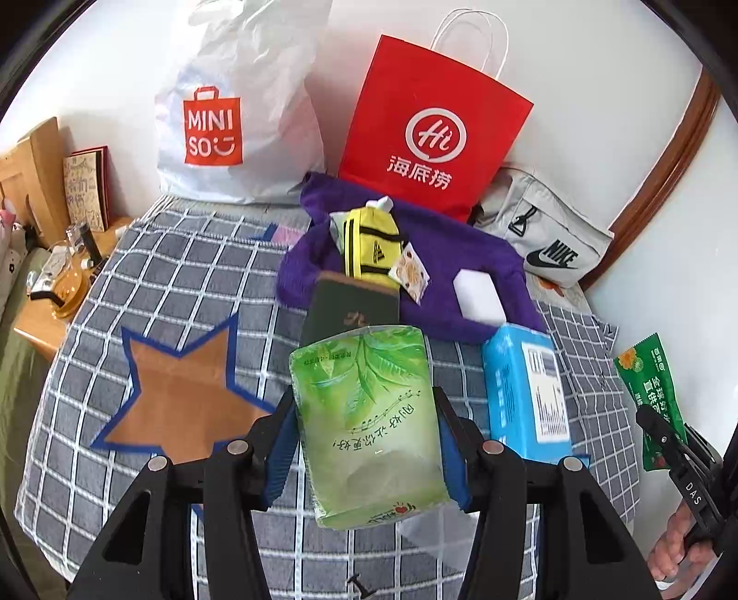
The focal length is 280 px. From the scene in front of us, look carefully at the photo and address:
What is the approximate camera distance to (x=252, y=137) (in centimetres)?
24.9

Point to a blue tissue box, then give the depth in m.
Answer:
[526, 392], 0.249 m

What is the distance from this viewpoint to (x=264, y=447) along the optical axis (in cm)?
7.5

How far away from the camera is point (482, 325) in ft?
1.02

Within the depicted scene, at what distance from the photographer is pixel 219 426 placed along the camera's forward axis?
205 millimetres

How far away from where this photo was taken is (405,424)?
9.3cm

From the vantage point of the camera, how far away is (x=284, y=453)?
0.09m

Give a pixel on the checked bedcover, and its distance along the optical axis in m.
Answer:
[183,285], 0.265 m

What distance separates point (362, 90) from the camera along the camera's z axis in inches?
10.94

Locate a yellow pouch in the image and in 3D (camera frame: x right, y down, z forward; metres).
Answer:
(371, 244), at (0.007, -0.087, 0.317)

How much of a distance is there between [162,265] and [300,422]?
0.29 m

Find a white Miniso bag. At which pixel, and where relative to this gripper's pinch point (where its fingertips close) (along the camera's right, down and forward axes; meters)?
[231,119], offset (-0.143, -0.251, 0.093)

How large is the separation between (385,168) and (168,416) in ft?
1.34

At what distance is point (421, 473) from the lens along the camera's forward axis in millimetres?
86

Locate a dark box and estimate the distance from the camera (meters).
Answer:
[351,309], 0.236 meters

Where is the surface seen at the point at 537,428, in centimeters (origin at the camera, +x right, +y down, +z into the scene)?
(17.1, 10.6, 22.9)

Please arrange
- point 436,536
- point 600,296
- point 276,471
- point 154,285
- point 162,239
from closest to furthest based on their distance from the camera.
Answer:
point 276,471
point 436,536
point 154,285
point 162,239
point 600,296

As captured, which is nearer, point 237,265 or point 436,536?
point 436,536

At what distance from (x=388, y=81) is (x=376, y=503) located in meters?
0.41

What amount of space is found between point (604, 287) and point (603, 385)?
37.9 centimetres

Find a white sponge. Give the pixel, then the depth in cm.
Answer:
(477, 299), 33.3 cm

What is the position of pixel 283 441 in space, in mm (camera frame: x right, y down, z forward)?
(-27, 40, 86)
